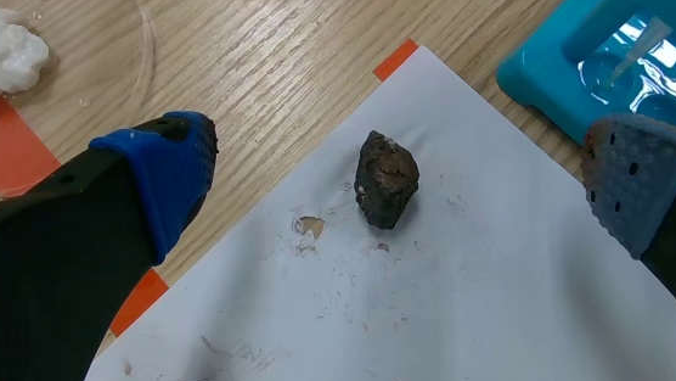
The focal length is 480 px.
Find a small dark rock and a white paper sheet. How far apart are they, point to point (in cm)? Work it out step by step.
Small dark rock: at (386, 175), depth ≈ 13.7 cm
White paper sheet: at (502, 306), depth ≈ 14.7 cm
Difference in the image plane ≈ 5.5 cm
Depth difference = 14.7 - 13.7 = 1.0 cm
Straight-line distance = sqrt(difference in the image plane^2 + depth difference^2) = sqrt(5.5^2 + 1.0^2) = 5.6 cm
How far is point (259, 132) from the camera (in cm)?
16.2
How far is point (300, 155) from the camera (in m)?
0.160
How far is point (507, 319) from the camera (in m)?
0.145
